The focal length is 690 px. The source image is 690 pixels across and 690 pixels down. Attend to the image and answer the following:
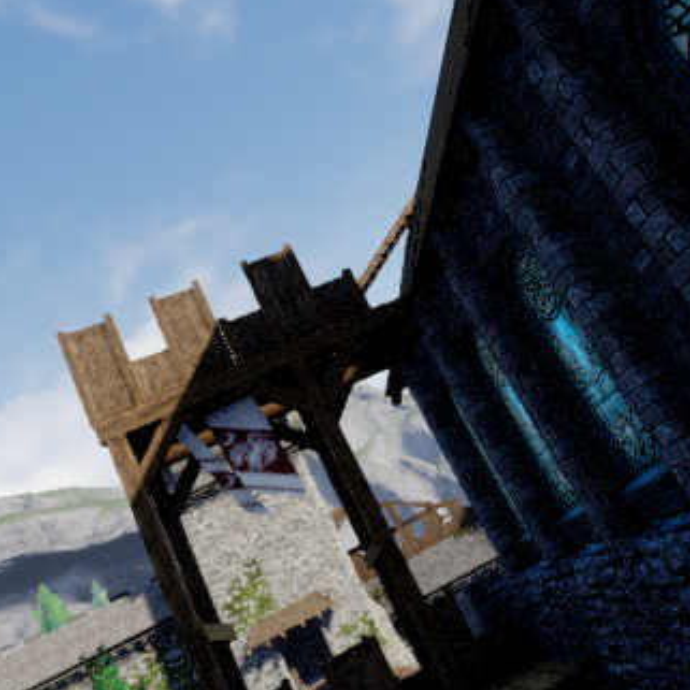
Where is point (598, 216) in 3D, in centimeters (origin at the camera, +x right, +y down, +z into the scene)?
(301, -152, 792)

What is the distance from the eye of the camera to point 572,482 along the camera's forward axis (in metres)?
10.5

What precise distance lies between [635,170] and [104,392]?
36.2 ft

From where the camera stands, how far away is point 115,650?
150 ft

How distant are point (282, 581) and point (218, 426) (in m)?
33.1

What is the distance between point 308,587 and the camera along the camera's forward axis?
44.8m

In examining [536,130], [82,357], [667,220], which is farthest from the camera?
[82,357]

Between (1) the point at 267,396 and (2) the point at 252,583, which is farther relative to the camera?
(2) the point at 252,583

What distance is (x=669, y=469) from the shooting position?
329 inches

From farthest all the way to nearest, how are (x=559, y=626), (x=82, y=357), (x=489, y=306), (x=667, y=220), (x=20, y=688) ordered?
1. (x=20, y=688)
2. (x=82, y=357)
3. (x=559, y=626)
4. (x=489, y=306)
5. (x=667, y=220)

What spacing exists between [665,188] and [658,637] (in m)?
6.66

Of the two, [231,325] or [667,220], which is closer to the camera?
[667,220]

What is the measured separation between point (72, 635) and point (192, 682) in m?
8.35

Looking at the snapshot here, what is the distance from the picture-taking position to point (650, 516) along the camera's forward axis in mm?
9544

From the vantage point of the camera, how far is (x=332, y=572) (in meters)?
45.2

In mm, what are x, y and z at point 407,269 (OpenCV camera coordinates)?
(1595, -1859, 17058)

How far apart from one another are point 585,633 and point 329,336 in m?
7.57

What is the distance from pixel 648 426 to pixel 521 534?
26.6 feet

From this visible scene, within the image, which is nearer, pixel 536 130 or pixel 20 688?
pixel 536 130

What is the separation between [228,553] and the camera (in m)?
45.6

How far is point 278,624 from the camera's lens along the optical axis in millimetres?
43490

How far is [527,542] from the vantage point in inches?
574

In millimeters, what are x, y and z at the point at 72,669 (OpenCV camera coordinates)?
(-17209, 20714, 45208)
